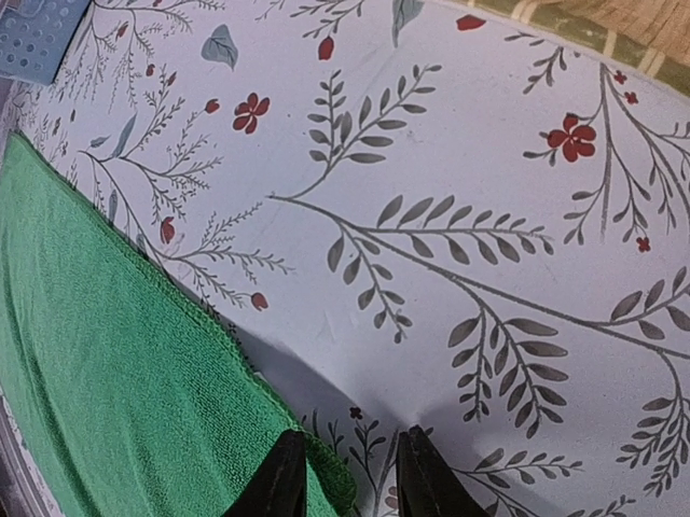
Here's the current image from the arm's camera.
What depth does the camera see pixel (110, 142) at?
(A) 1.8 cm
(B) 8.2 cm
(C) 3.9 cm
(D) 17.3 cm
D
the depth at pixel (199, 292)?
(A) 24.3 cm
(B) 7.1 cm
(C) 45.0 cm
(D) 13.2 cm
D
Based on this photo, what's the distance between pixel (220, 465) and pixel (199, 292)?
(A) 7.0 cm
(B) 14.1 cm
(C) 28.7 cm
(D) 58.2 cm
A
Estimate the distance between the camera and pixel (445, 232).
(A) 2.6 cm
(B) 9.4 cm
(C) 5.0 cm
B
